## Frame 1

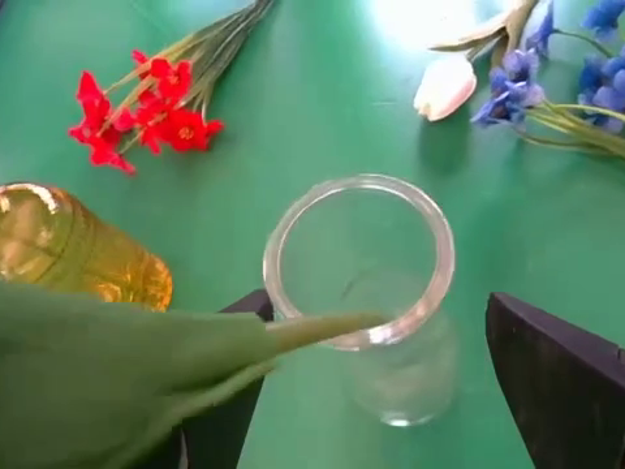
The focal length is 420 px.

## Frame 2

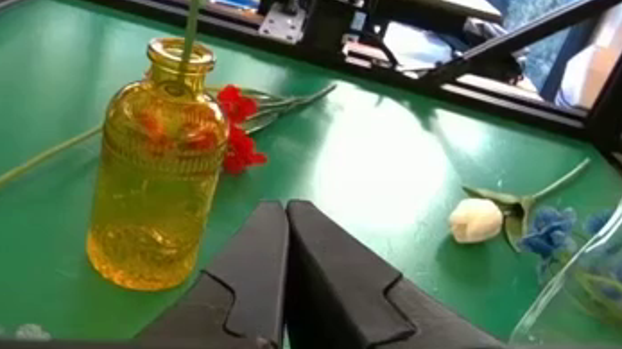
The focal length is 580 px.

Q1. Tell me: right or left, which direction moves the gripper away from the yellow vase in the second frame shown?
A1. right

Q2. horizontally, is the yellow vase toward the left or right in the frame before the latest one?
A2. left

